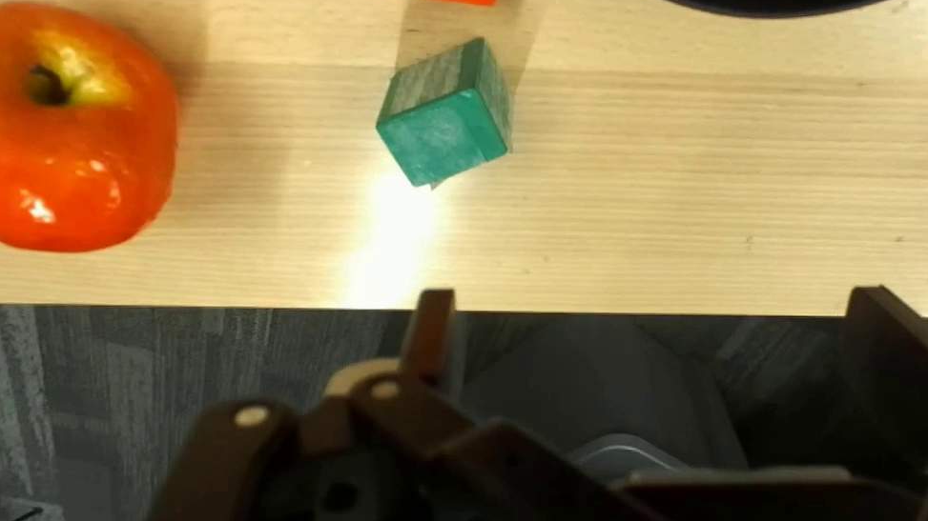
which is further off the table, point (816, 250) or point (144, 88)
Point (144, 88).
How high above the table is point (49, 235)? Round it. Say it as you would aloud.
Three inches.
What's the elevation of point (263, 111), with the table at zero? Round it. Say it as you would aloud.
Zero inches.
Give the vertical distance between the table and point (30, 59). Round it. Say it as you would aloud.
Two inches.
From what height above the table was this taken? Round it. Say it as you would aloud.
Ten inches.
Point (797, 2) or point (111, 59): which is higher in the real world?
Point (797, 2).
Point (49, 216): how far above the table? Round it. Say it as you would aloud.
Three inches.
